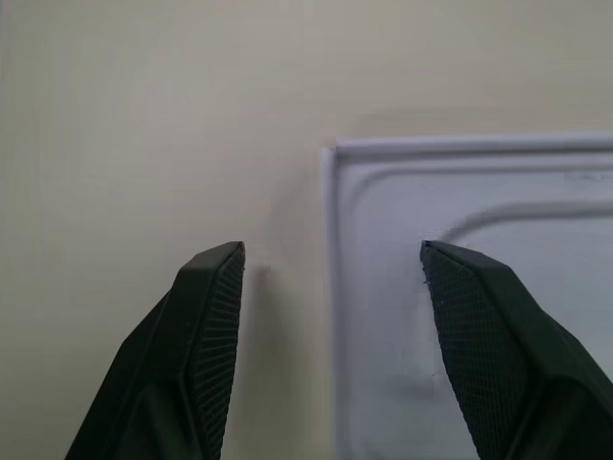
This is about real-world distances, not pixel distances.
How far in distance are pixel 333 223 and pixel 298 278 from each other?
0.02m

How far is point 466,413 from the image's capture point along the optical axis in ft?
0.25

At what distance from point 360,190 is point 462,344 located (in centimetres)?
5.1

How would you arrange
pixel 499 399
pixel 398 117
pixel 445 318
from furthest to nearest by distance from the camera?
pixel 398 117 → pixel 445 318 → pixel 499 399

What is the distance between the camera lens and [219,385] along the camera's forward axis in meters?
0.07

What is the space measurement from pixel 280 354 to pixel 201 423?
46 mm

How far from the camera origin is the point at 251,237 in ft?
0.37

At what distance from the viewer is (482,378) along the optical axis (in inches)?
2.79

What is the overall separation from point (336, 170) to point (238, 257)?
0.128 ft

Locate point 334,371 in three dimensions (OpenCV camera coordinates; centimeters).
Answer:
(0.7, 3.7, 10.6)

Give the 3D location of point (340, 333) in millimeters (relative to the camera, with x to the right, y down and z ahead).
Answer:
(9, 28, 108)

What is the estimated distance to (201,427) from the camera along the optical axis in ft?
0.20

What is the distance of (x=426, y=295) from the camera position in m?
0.11

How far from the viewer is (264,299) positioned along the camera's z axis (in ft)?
0.36

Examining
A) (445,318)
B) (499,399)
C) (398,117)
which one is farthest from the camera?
(398,117)

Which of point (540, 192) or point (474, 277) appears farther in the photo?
point (540, 192)

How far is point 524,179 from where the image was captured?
0.12m

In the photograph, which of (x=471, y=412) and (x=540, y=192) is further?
(x=540, y=192)

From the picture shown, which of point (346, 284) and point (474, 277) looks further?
point (346, 284)

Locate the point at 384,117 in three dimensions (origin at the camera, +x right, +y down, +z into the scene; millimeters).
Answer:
(23, -33, 119)

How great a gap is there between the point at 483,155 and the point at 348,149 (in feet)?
0.13

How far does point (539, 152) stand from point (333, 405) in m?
0.09

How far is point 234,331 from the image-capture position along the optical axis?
8.5cm
